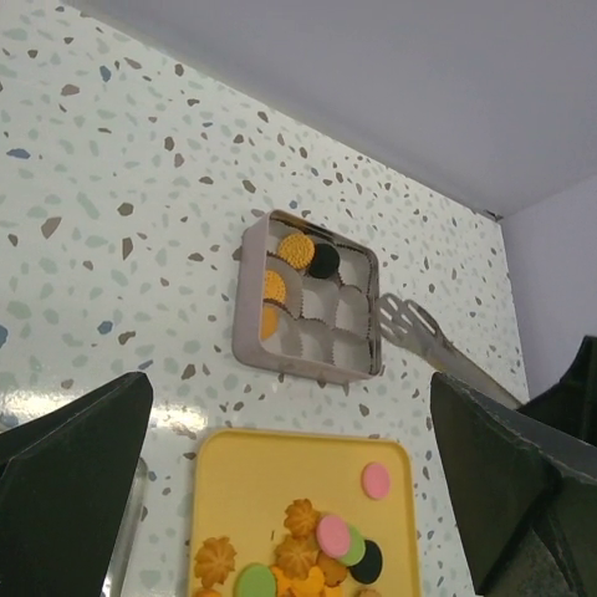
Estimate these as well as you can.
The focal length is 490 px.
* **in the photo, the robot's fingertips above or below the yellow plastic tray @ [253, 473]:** above
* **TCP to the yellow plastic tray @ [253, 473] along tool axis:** 12.9 centimetres
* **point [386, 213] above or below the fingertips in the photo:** above
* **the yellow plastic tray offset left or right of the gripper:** left: 5.7 centimetres
